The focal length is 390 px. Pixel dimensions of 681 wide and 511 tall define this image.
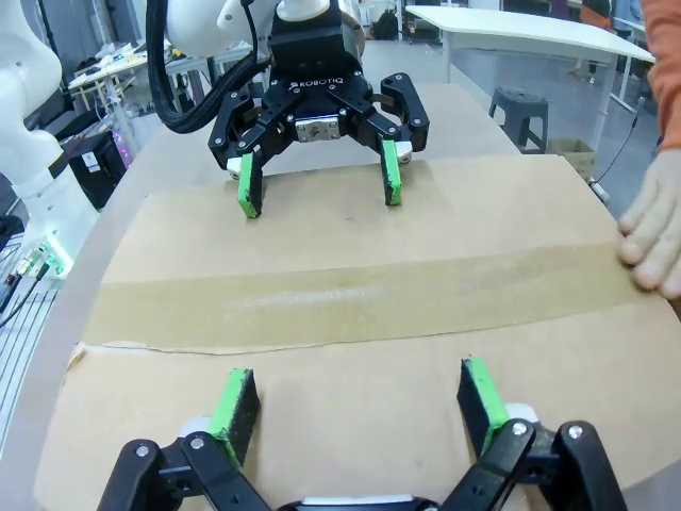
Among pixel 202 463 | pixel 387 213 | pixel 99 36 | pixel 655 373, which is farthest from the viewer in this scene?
pixel 99 36

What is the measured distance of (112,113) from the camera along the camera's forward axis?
1794 mm

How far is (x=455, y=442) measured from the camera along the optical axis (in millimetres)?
128

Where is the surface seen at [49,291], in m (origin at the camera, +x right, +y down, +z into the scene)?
(-0.514, 0.048, 0.539)

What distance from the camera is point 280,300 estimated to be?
20.0cm

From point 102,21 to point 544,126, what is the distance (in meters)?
5.049

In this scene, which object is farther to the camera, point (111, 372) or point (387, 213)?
point (387, 213)

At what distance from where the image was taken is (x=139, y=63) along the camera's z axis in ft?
4.772

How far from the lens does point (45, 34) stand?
2220 mm

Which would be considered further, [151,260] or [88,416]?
[151,260]

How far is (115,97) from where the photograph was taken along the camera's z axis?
1554 mm

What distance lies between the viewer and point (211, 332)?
0.174m

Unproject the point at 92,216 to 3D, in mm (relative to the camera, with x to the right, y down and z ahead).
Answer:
(-453, -86, 593)

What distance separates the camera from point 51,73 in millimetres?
465

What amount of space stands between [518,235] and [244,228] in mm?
174

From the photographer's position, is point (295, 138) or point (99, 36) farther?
point (99, 36)

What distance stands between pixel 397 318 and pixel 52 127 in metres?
2.879

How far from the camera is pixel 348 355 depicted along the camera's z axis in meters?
0.160

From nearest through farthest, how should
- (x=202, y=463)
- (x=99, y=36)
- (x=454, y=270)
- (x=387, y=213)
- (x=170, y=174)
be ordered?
1. (x=202, y=463)
2. (x=454, y=270)
3. (x=387, y=213)
4. (x=170, y=174)
5. (x=99, y=36)

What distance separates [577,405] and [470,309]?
0.069 metres

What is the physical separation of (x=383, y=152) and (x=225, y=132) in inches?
4.38

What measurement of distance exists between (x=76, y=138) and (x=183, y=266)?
86.79 inches

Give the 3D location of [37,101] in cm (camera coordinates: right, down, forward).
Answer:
(-50.3, -26.8, 45.1)
